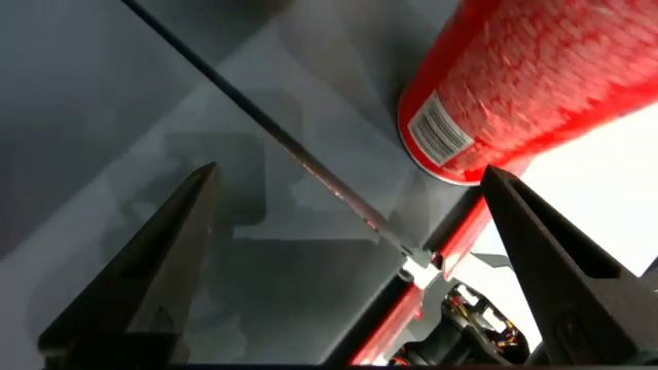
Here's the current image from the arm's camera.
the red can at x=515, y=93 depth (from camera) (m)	0.098
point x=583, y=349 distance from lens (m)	0.080
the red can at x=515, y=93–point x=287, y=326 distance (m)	0.124
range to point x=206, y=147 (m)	0.162
